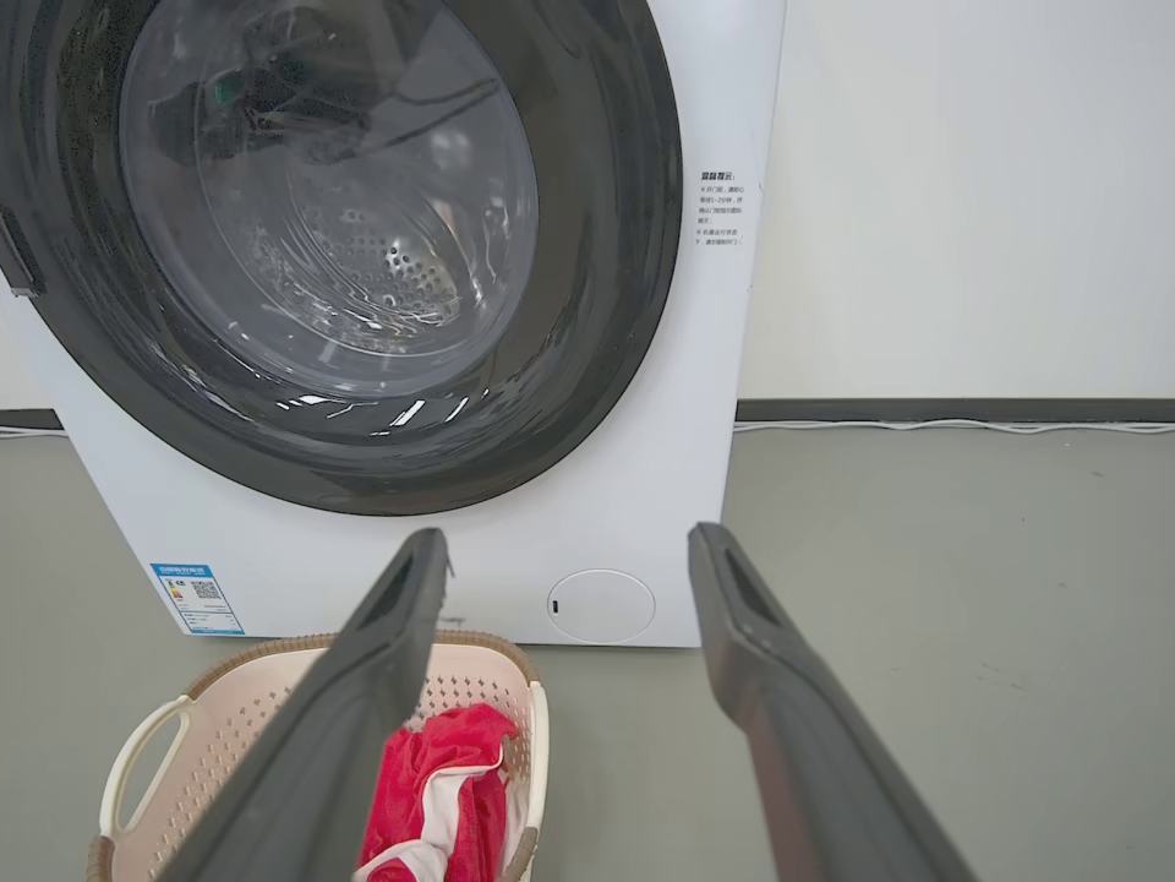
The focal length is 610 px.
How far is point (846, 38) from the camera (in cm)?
69.9
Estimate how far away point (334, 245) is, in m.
0.47
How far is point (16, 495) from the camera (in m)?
1.04
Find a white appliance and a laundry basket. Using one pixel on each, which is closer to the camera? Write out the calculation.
White appliance: pixel (365, 218), depth ≈ 46.3 cm
Laundry basket: pixel (479, 665), depth ≈ 53.4 cm
Depths: 46.3 < 53.4
Answer: white appliance
